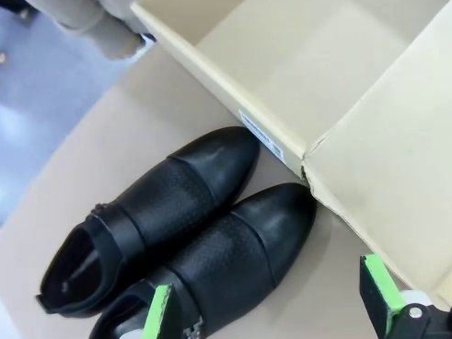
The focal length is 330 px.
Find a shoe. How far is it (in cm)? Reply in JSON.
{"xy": [133, 233], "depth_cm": 27.6}
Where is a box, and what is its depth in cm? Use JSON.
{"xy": [386, 82], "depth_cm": 21.8}
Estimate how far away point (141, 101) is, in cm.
39.2
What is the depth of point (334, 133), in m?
0.219
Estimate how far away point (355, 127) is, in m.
0.220
